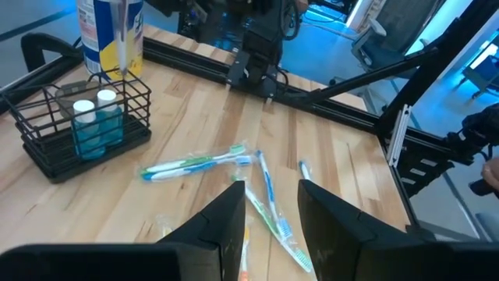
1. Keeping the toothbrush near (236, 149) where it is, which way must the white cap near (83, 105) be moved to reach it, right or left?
Right.
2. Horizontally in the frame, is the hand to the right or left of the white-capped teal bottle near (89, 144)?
Right.
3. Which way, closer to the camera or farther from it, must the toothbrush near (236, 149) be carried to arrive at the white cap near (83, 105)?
Closer.
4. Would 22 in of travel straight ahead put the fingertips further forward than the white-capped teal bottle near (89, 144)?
Yes.
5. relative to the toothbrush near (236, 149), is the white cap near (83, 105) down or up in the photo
Up.
